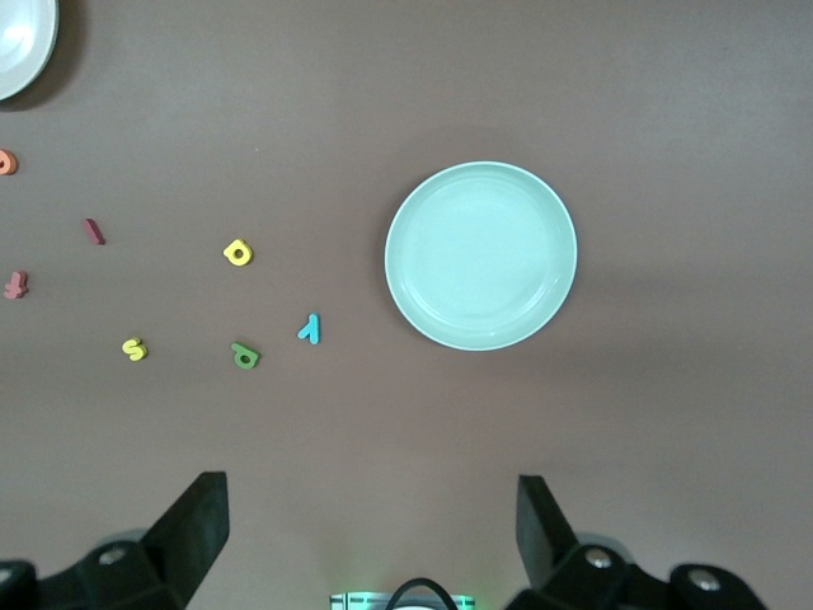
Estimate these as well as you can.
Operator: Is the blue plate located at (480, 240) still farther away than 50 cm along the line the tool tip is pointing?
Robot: no
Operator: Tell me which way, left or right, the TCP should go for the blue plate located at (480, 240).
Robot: Confirmed: right.
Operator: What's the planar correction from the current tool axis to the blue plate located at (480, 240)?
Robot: Move the gripper 9.0 cm right and 8.8 cm up.
